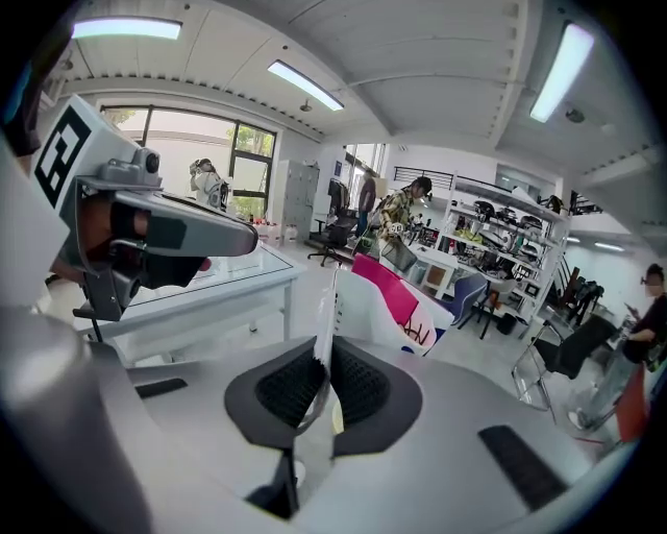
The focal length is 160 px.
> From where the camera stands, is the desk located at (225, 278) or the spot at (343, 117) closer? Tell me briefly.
The desk located at (225, 278).
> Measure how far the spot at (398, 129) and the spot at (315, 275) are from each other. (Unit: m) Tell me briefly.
It's about 3.3 m.
